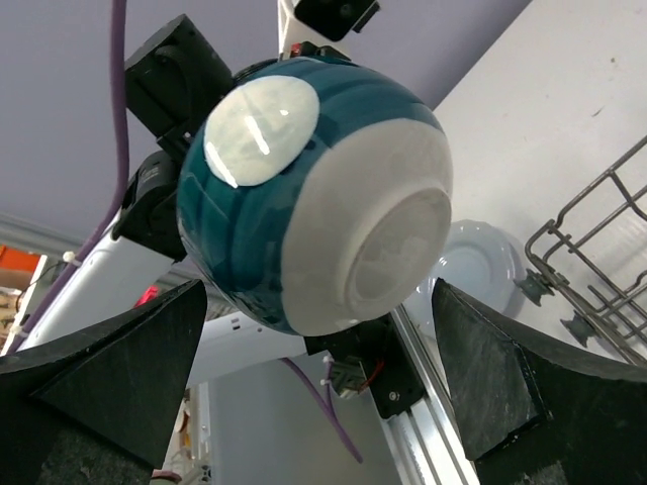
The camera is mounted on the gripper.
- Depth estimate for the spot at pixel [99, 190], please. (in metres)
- 0.601 metres
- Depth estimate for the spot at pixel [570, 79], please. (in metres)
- 0.463 metres
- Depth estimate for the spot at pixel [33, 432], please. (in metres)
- 0.065 metres
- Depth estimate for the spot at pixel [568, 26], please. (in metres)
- 0.491 metres
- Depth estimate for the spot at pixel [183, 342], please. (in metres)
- 0.127 metres
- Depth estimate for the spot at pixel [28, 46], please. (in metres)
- 0.468 metres
